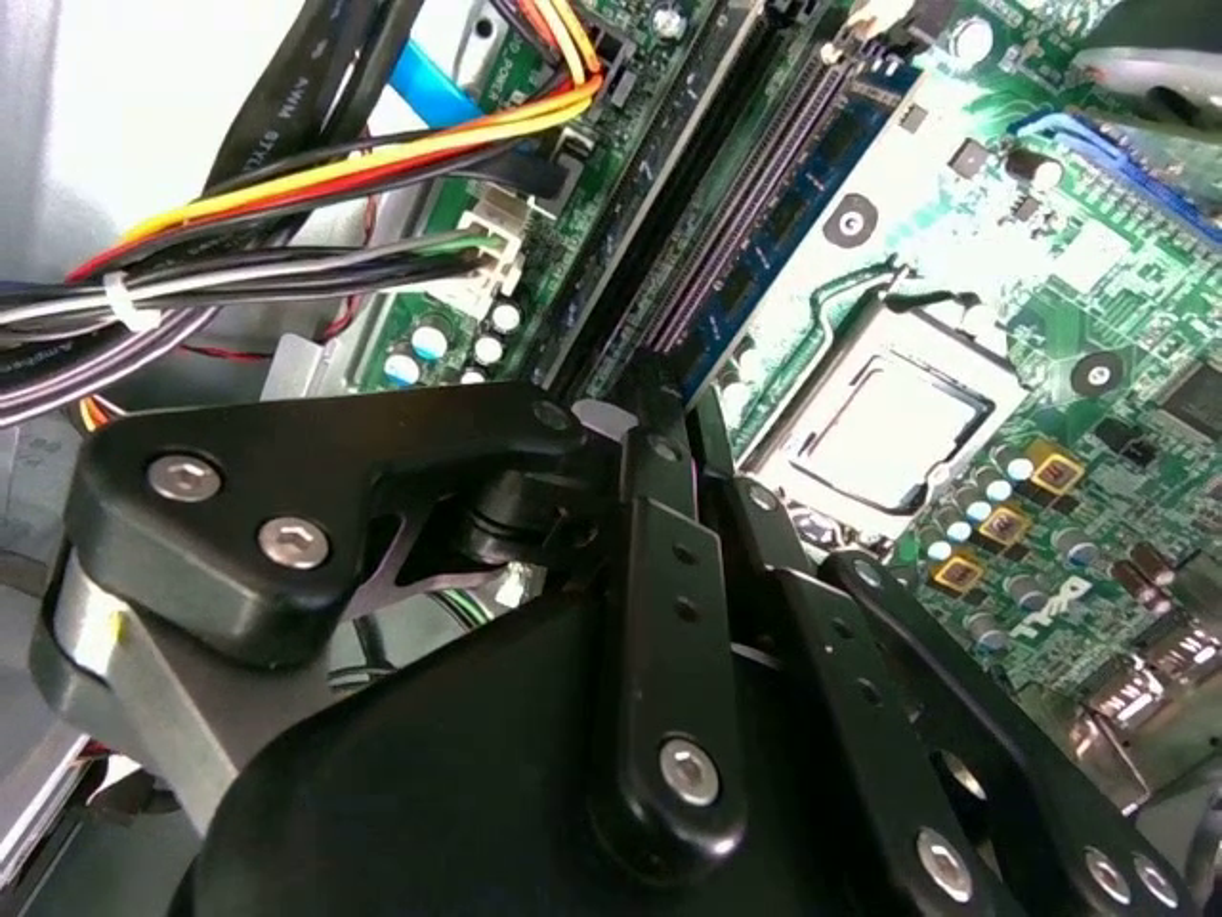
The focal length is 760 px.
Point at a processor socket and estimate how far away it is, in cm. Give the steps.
Pixel: (888, 421)
Edges: (823, 512), (957, 333)
Size in pixels = √((957 − 823)² + (512 − 333)²) = 224 px
True size ≈ 5.4 cm
Depth = focal length × true size ÷ size in pixels = 760 × 5.4 ÷ 224 = 18.3 cm
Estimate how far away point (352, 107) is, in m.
0.107
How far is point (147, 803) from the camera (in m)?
0.180
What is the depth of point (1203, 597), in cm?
21.0
